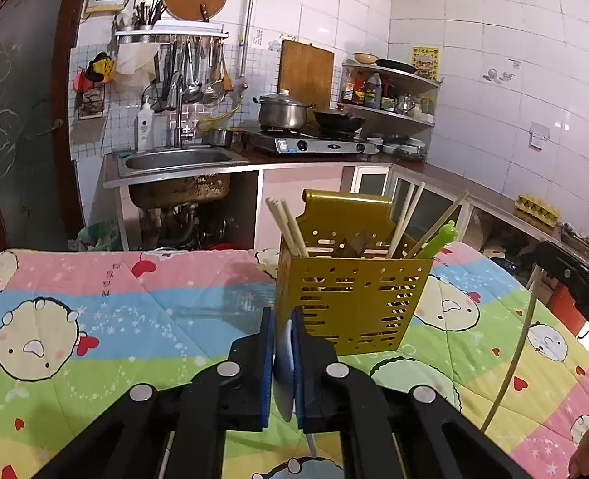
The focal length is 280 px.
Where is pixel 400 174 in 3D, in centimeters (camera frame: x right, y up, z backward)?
(64.0, 39.3, -158.3)

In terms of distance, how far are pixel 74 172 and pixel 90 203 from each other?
20.1cm

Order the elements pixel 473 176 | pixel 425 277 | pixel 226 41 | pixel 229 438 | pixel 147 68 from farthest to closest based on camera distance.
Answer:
pixel 473 176 → pixel 226 41 → pixel 147 68 → pixel 425 277 → pixel 229 438

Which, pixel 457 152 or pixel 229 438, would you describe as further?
pixel 457 152

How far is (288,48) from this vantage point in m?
1.467

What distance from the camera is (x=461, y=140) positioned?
1.696m

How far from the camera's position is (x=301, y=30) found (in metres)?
1.467

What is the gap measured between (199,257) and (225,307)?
12.3cm

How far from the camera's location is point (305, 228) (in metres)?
0.310

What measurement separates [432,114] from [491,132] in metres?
0.493

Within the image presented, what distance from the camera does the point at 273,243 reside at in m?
1.426

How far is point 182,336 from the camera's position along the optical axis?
0.946 ft

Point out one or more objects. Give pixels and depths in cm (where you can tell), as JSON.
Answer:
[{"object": "yellow slotted holder", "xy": [354, 293], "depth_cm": 26.4}, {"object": "pale blue spoon", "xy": [285, 382]}, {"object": "table", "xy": [109, 303], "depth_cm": 30.6}, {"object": "green utensil", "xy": [441, 239], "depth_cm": 25.2}]

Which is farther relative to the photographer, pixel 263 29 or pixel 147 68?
pixel 263 29

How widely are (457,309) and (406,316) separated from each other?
159mm

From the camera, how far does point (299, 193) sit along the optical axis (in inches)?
54.04

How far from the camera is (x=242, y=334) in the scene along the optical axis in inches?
12.05

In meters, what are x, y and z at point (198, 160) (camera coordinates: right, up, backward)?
(-0.440, 0.367, -1.206)
